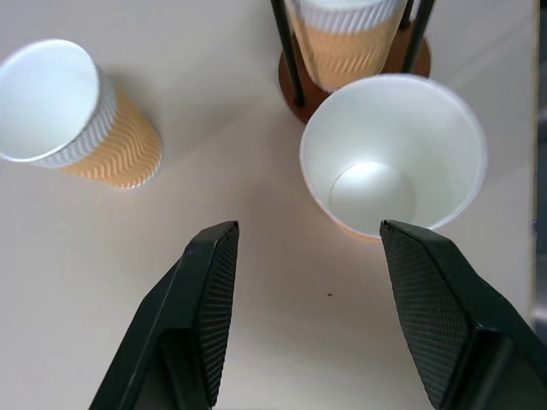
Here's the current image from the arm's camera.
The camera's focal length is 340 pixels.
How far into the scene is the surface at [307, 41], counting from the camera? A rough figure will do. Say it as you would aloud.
seven inches
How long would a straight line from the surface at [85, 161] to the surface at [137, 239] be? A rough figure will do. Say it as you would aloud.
three inches
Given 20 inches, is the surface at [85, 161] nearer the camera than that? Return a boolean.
true
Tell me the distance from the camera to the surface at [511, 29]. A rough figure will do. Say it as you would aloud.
nine inches
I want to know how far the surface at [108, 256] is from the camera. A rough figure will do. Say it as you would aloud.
ten inches
